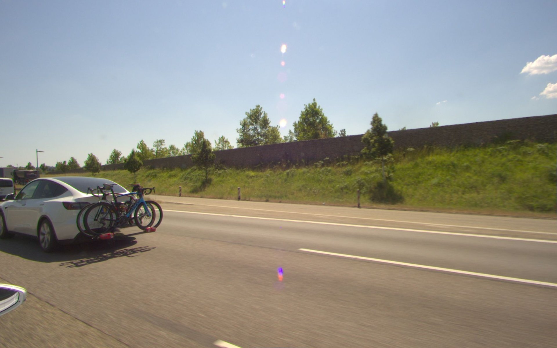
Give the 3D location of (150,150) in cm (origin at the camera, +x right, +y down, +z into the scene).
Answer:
(-2833, -610, 6274)

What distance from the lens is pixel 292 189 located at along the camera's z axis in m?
26.1

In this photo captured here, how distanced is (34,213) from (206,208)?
375 inches

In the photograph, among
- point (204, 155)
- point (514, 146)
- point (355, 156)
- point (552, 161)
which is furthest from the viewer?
point (204, 155)

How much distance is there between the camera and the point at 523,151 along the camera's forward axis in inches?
738

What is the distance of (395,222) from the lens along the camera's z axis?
34.9 ft

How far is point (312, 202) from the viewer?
789 inches

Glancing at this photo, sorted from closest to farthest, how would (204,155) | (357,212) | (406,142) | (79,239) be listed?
(79,239) < (357,212) < (406,142) < (204,155)

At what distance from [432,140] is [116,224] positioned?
78.1ft

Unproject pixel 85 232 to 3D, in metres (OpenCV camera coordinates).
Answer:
(-3.73, 0.98, 5.48)

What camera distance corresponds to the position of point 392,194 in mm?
19897

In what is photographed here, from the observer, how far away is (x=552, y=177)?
16.3m

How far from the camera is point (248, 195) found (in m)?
26.5

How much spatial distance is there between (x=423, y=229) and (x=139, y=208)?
8214 mm

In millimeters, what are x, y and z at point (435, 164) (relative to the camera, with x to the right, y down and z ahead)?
(11615, -1051, 21136)

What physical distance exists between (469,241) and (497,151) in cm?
1655

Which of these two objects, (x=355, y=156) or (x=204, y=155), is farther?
(x=204, y=155)

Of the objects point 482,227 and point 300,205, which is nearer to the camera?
point 482,227

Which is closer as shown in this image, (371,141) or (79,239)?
(79,239)

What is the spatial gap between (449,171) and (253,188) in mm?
17466

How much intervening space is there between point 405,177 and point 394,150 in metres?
4.13

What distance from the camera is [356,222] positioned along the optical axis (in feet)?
34.6

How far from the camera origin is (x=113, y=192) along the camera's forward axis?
19.7ft
